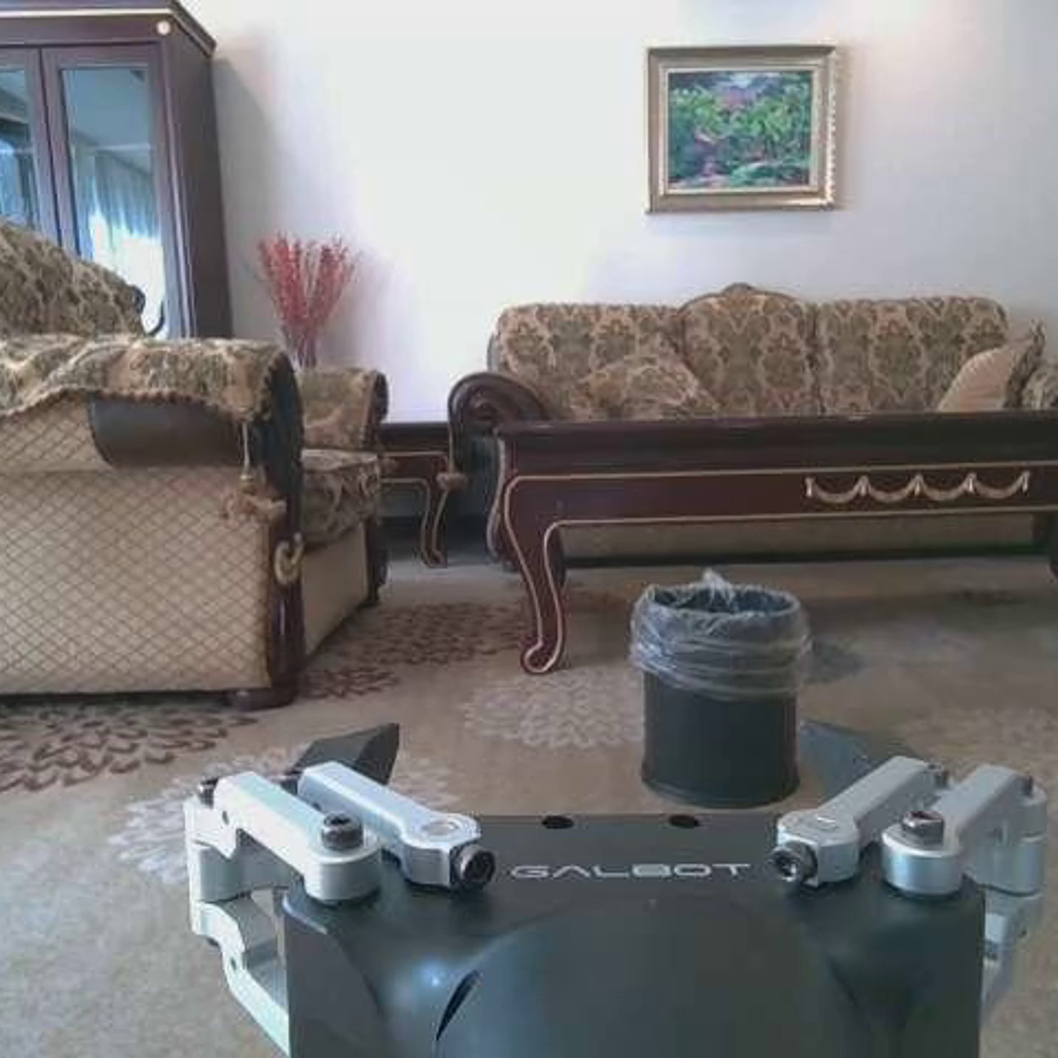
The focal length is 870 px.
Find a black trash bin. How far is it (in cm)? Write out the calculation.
Pixel: (721, 649)
Edge pixels: (644, 689), (796, 689)
Size in pixels = 796 - 644 = 152 px
Real size ~ 20.6 cm
Depth = focal length * real size / size in pixels = 870 * 20.6 / 152 = 117.9 cm
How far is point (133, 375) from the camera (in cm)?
135.8
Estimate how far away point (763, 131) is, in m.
3.615
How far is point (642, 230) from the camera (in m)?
3.689
